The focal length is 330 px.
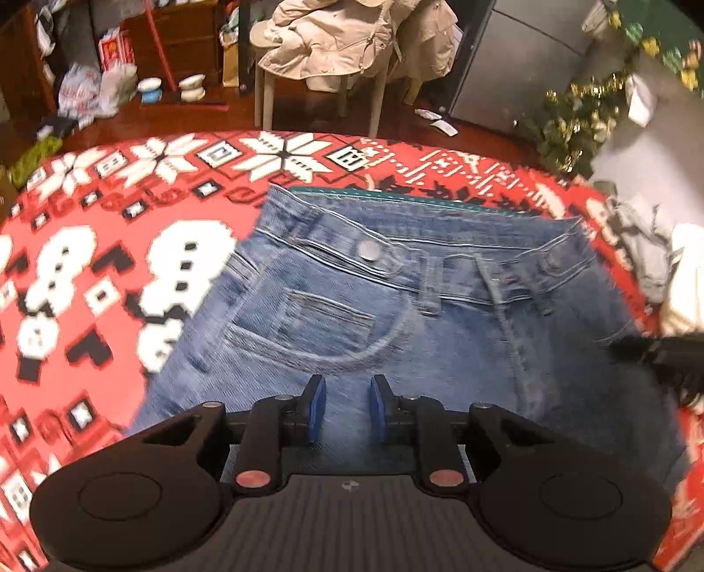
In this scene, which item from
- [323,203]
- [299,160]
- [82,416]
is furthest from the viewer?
[299,160]

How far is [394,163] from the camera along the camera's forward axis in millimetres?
306

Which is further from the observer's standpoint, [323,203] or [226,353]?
[323,203]

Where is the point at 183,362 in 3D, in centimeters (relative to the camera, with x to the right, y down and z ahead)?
(-10.0, 3.3, 17.5)

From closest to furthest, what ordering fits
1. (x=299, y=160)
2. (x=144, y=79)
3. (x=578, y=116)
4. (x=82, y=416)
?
1. (x=82, y=416)
2. (x=299, y=160)
3. (x=578, y=116)
4. (x=144, y=79)

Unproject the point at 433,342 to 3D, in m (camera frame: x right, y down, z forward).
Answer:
(0.051, 0.022, 0.202)

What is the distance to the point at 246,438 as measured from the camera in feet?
0.248

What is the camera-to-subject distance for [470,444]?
0.088 m

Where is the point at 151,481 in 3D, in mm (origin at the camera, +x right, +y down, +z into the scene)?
(-42, 36, 52)

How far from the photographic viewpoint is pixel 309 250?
0.221m

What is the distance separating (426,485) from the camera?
58mm

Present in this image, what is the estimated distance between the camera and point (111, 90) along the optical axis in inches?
39.65

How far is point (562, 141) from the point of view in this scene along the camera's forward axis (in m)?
1.001

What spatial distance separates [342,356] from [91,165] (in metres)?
0.342

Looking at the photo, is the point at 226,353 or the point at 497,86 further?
the point at 497,86

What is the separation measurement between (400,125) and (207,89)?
949 mm

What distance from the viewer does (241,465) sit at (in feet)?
0.210

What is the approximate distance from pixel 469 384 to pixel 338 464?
0.093m

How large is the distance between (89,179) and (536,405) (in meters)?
0.448

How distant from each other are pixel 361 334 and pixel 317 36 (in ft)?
2.625

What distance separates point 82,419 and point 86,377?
29 millimetres

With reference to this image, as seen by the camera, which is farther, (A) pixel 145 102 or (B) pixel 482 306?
(A) pixel 145 102

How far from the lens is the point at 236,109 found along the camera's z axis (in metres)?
1.148
